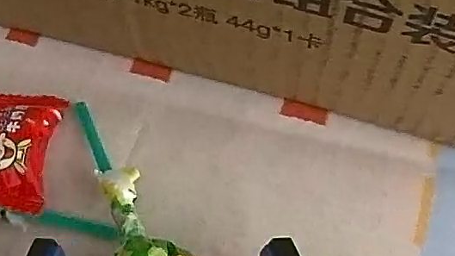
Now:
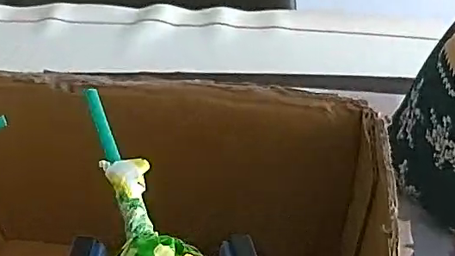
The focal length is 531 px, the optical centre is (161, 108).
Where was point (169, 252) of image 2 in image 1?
moved
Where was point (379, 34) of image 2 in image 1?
out of view
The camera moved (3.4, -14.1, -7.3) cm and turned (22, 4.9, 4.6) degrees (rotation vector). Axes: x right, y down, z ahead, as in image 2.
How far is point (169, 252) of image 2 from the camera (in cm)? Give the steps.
In image 1: it moved, so can't triangulate
Depth ~ 11.3 cm
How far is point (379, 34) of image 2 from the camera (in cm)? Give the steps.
In image 1: out of view, so can't triangulate
Depth ~ 52.9 cm
